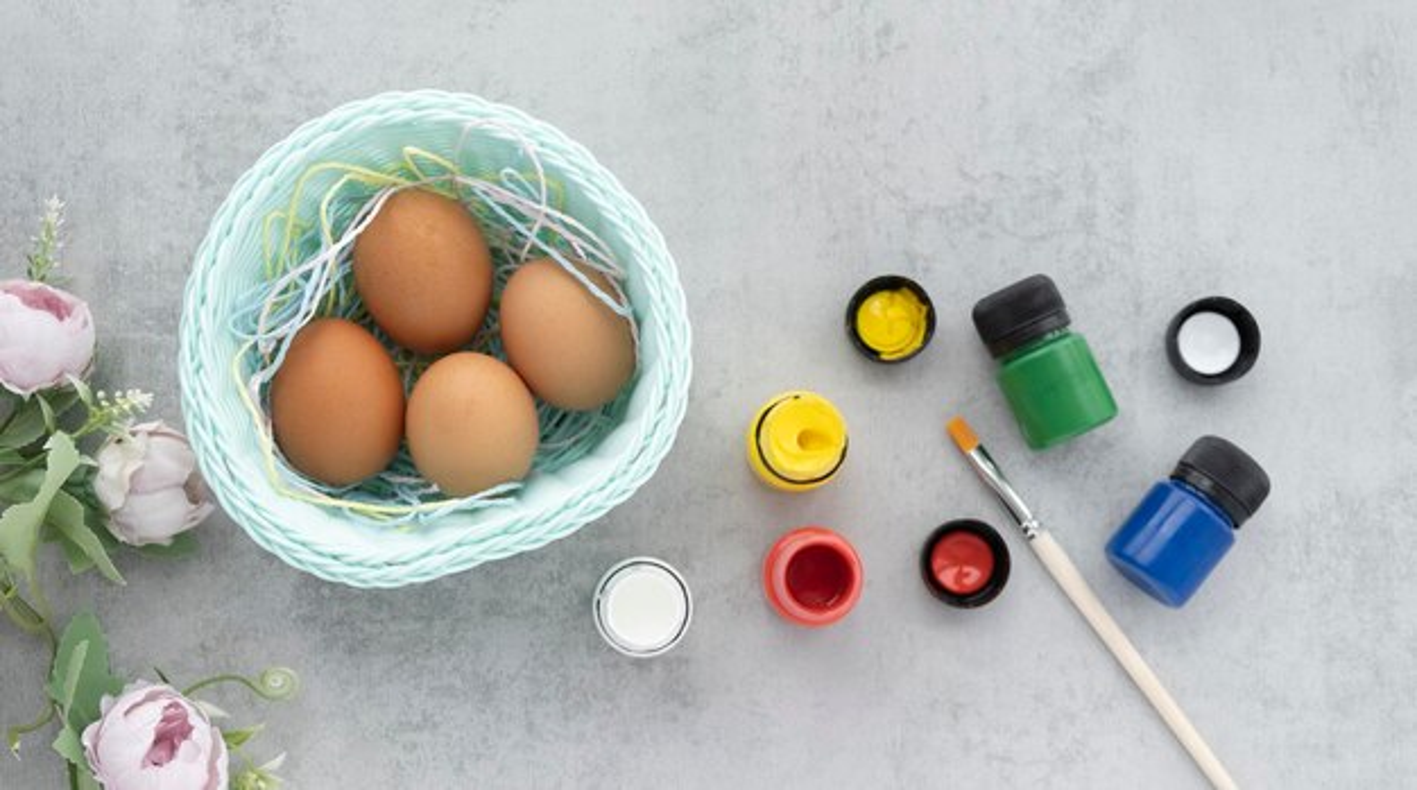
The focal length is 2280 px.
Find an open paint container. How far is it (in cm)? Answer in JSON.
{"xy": [641, 607], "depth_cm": 82.8}
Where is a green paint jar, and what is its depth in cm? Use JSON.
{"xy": [1042, 363], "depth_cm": 82.4}
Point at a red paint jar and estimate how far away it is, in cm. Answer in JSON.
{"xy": [811, 576], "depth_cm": 83.8}
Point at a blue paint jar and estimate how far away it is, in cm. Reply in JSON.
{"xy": [1189, 521], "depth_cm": 83.0}
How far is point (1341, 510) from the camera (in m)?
0.865
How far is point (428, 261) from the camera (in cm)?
75.1
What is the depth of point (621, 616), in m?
0.826
